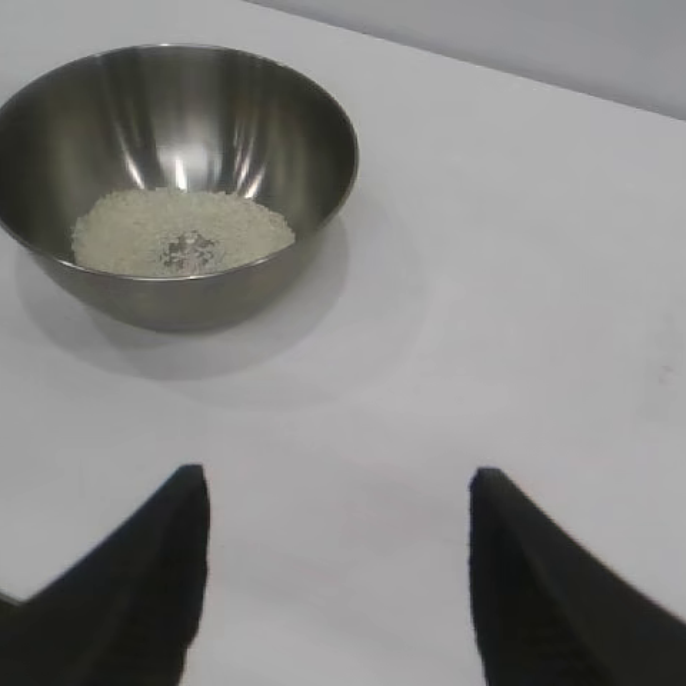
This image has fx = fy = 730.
**How wide should I open the fingers to get around the bowl (cm)? Answer in JSON.**
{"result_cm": 20.5}

**What is the distance between the camera and the bowl (cm)? Answer in JSON.**
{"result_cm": 50.6}

